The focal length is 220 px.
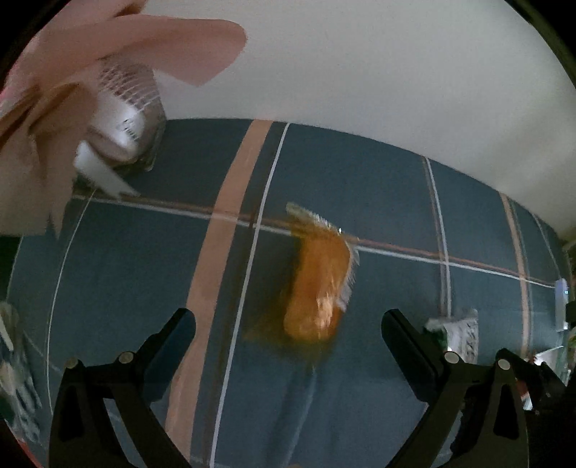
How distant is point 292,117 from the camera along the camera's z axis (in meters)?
0.247

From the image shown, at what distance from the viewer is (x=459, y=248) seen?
202mm

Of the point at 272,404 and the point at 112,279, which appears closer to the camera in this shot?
the point at 272,404

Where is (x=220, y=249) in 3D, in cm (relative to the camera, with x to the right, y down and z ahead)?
(-5.7, 0.2, 18.6)

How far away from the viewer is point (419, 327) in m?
0.169

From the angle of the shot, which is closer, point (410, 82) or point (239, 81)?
point (410, 82)

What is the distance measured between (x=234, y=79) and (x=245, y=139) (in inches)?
3.22

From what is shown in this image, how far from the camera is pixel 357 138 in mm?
251

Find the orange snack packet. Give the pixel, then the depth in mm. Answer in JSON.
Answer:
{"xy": [319, 284], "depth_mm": 131}

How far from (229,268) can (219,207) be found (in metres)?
0.061

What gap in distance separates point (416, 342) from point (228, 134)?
273 mm

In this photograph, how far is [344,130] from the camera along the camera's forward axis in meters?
0.253

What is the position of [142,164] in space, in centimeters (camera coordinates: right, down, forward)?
(-17.5, -10.0, 21.2)

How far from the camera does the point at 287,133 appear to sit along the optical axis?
24.5 cm

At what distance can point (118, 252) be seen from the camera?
0.176 m

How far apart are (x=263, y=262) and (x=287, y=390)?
0.352 feet

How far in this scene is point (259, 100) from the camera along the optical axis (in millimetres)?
229

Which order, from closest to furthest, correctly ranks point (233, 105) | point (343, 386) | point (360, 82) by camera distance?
point (343, 386) < point (360, 82) < point (233, 105)
